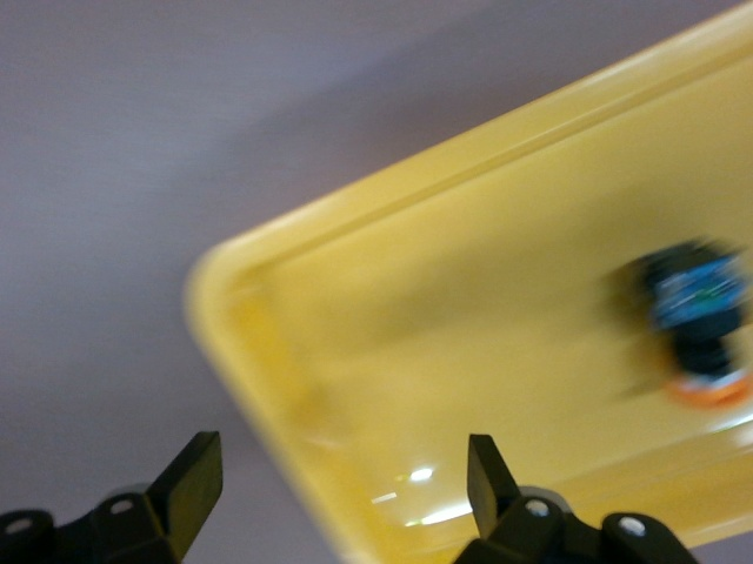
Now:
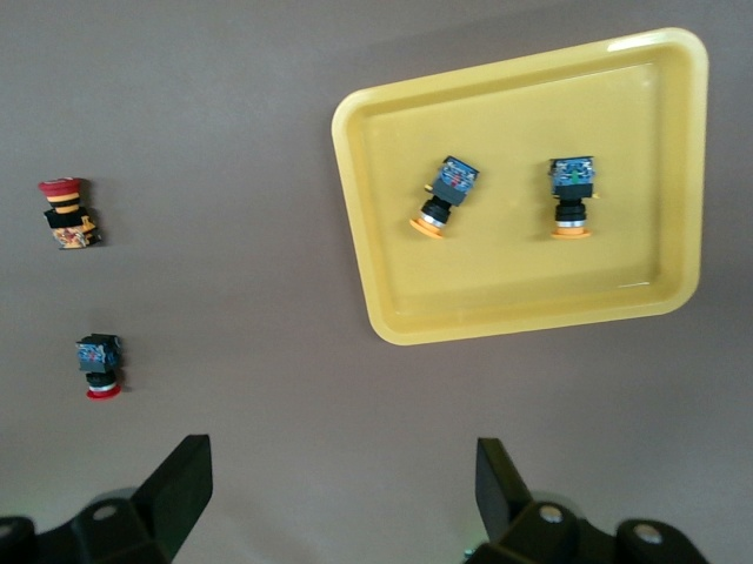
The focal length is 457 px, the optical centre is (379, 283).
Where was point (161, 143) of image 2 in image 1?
out of view
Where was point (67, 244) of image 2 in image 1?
out of view
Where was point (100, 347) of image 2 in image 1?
out of view
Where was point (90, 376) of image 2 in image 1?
out of view
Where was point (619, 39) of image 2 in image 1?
out of view
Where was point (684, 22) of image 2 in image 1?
out of view
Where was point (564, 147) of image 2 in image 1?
[657, 232]
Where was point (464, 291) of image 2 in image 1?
hidden
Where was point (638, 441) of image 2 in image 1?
out of view
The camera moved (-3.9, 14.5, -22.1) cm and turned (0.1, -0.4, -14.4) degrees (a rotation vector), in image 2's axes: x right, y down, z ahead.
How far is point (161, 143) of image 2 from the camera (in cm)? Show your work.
Same point in image 1: out of view, so can't triangulate
Depth ≈ 48.5 cm
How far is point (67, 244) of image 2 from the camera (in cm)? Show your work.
Same point in image 1: out of view, so can't triangulate
Depth ≈ 50.7 cm
